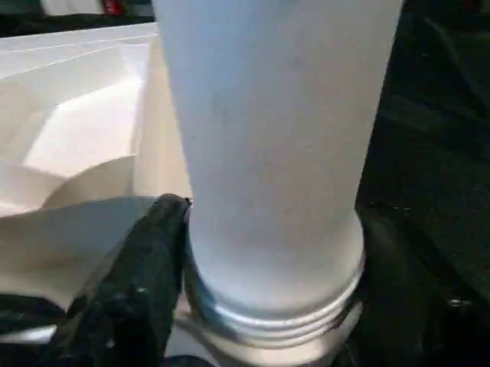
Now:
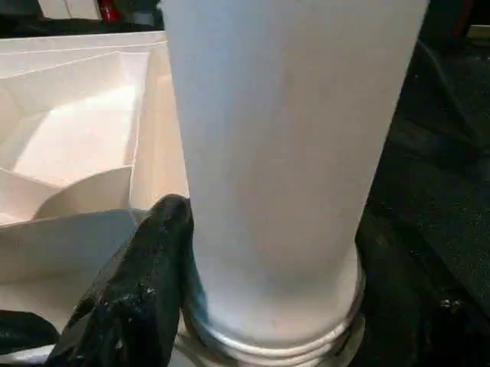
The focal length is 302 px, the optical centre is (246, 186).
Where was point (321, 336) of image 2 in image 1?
[322, 307]
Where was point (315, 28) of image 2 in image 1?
out of view
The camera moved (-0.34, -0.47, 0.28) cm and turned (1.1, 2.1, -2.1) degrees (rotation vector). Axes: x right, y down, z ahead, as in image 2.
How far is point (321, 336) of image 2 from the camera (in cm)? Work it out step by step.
Same point in image 1: (322, 307)
Lens distortion: small
Without the rotation = (322, 307) rotated by (-1.1, -2.1, 2.1) degrees = (306, 315)
Disparity in y = 315 - 336 = -21 px
Pixels from centre = 315 - 186 = 129 px
Depth = (focal length · move down - pixels from centre · move ahead) / disparity = (302 · (-0.47) - 129 · 0.28) / (-21) = (-141.94 - 36.12) / (-21) = -178.06 / (-21) = 8.5 cm
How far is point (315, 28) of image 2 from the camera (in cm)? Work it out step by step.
Same point in image 1: out of view, so can't triangulate
Estimated depth ≈ 4.3 cm
